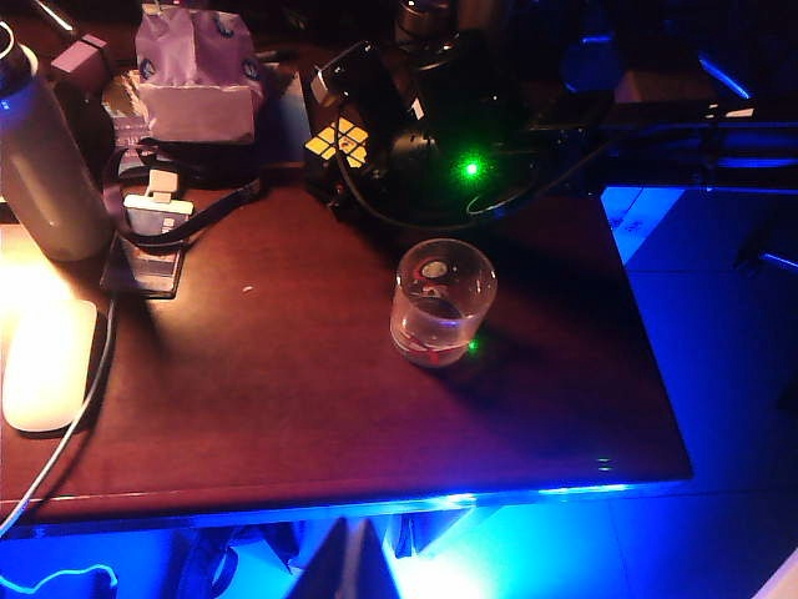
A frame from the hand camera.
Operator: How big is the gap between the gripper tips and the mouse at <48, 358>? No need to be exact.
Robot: About 0.45 m from the mouse at <48, 358>.
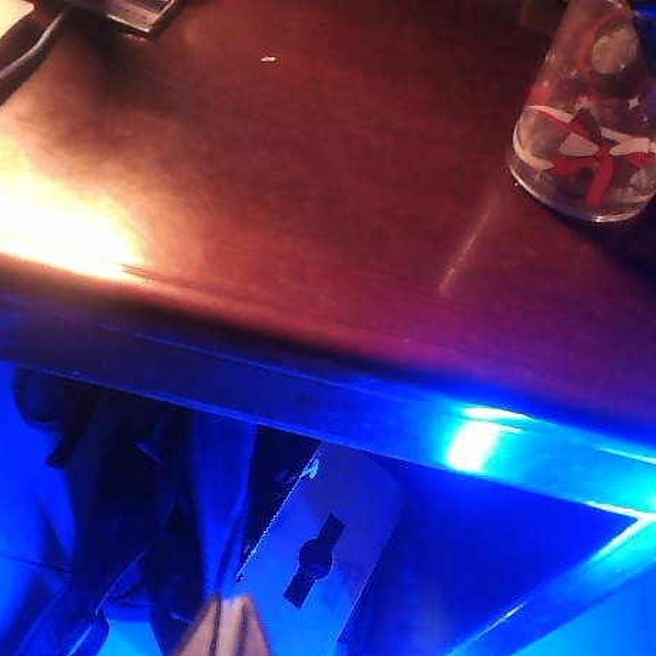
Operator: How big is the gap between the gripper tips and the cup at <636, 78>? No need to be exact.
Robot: About 0.26 m from the cup at <636, 78>.
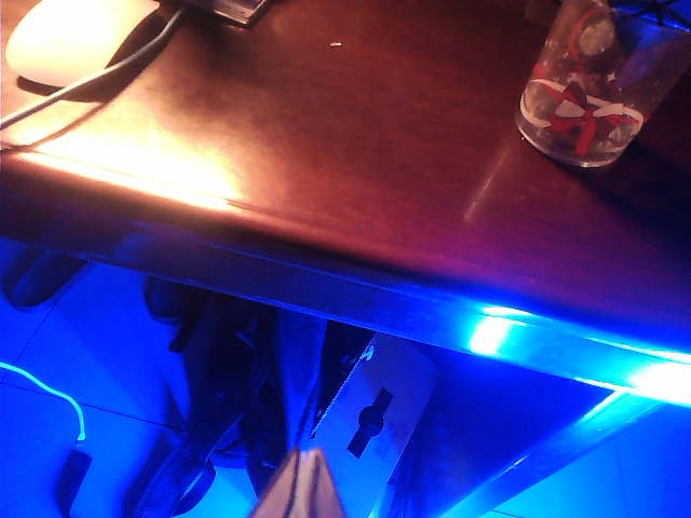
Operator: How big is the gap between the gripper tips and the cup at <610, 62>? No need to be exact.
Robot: About 0.26 m from the cup at <610, 62>.
